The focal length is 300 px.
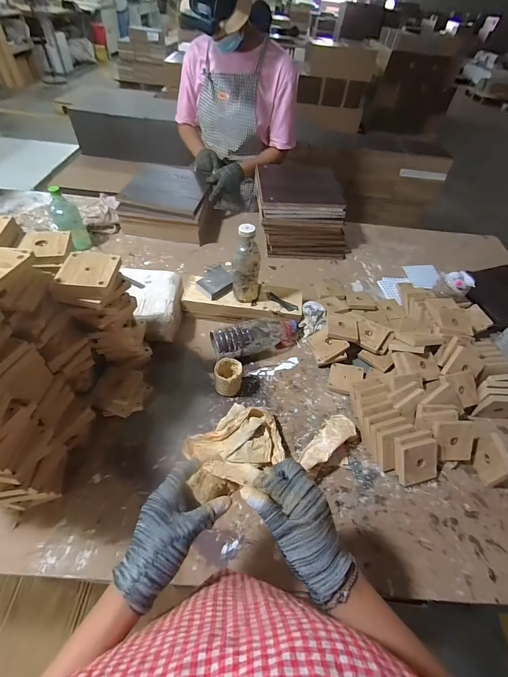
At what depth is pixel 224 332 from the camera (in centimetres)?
77.0

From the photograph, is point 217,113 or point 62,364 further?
point 217,113

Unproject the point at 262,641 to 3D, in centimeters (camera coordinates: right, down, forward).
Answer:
(0.6, 22.0, 22.0)

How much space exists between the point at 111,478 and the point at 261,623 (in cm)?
44.9

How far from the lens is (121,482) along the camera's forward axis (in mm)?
588

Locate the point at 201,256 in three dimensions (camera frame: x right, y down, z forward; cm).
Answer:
(-18.9, -29.8, 109.7)

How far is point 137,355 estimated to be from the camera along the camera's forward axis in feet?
2.371

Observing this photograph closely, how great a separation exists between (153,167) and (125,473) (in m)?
1.057

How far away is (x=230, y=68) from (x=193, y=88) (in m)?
0.178

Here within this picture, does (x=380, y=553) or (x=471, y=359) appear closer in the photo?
(x=380, y=553)

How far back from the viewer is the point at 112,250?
1.065 m

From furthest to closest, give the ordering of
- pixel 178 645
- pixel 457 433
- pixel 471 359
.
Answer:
pixel 471 359
pixel 457 433
pixel 178 645

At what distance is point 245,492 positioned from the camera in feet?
1.174

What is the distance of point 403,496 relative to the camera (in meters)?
0.604

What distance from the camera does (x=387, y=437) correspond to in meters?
0.635

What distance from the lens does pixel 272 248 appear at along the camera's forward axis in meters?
1.102

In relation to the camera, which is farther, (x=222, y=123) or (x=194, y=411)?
(x=222, y=123)

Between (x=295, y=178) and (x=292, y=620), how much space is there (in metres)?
1.459

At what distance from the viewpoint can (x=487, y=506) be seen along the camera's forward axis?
0.620 metres

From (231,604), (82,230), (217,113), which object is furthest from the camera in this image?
(217,113)

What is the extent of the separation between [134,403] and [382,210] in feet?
6.879

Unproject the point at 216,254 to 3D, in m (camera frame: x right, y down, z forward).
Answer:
(-0.136, -0.306, 1.103)

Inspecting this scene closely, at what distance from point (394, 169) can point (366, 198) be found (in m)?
0.227
